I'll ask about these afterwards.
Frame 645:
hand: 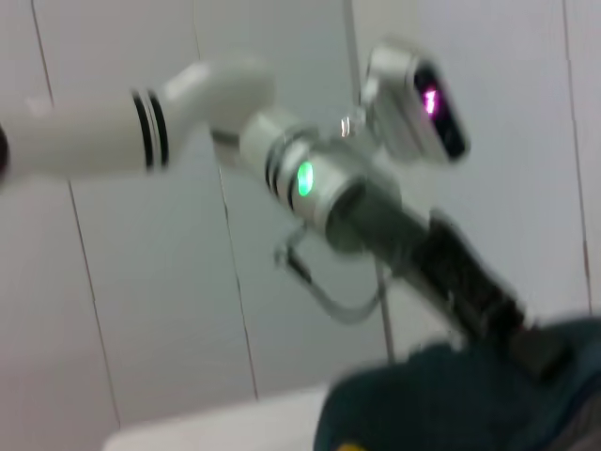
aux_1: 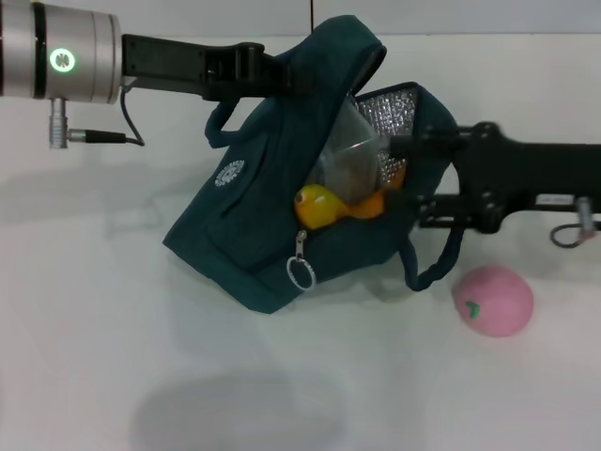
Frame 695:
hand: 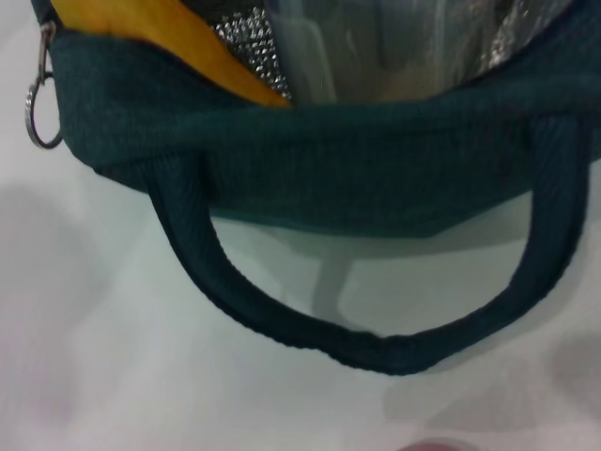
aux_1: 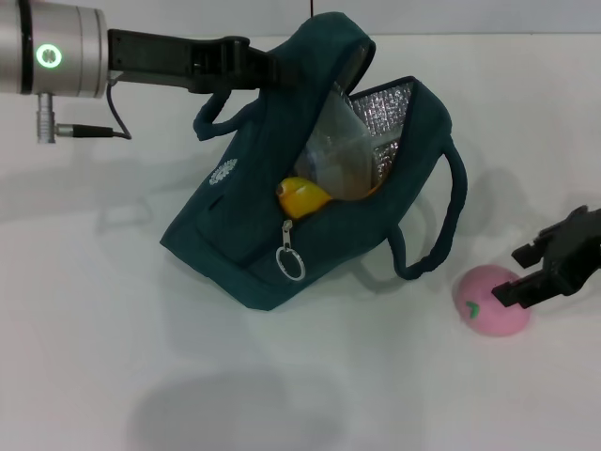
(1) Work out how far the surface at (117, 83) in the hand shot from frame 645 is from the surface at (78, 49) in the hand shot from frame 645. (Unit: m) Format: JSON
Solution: {"value_m": 0.11}
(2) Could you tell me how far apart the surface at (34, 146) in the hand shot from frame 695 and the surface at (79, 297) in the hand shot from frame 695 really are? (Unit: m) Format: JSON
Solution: {"value_m": 0.14}
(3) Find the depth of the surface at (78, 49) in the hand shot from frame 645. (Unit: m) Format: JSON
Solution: {"value_m": 1.30}
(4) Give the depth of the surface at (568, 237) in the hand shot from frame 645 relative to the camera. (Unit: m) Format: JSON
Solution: {"value_m": 0.65}
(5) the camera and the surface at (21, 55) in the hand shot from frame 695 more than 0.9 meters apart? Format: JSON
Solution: {"value": false}
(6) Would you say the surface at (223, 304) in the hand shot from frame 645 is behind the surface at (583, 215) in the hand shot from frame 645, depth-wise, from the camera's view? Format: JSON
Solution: {"value": true}
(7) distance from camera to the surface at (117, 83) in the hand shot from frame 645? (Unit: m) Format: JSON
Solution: {"value_m": 1.32}
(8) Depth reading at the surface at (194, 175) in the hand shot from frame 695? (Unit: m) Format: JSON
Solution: {"value_m": 0.17}
